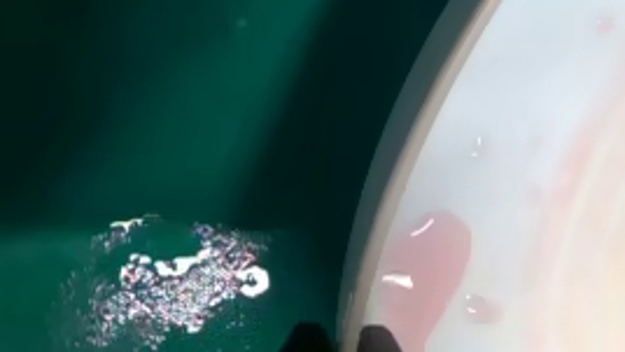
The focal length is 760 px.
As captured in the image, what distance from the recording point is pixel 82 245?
4.21 inches

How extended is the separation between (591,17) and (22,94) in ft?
0.255

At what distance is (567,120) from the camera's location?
11.0 cm

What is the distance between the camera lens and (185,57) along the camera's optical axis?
0.323 ft

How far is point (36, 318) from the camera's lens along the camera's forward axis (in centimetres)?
11.0

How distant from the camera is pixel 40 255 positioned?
10.6 centimetres

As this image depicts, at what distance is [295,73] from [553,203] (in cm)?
4.5

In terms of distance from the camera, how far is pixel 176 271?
4.41 inches

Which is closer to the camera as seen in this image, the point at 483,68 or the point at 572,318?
the point at 483,68

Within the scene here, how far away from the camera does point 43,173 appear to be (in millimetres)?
101

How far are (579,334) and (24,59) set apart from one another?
3.72 inches

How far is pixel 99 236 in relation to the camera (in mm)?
107

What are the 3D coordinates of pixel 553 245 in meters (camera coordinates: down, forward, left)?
(0.011, 0.118, -0.037)

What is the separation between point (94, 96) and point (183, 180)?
0.017m

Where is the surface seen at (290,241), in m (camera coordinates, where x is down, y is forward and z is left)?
(0.009, 0.114, 0.003)

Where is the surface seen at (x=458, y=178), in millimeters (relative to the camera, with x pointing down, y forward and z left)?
(0, 107, -21)

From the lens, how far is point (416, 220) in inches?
4.19

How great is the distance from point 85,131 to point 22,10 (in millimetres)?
17
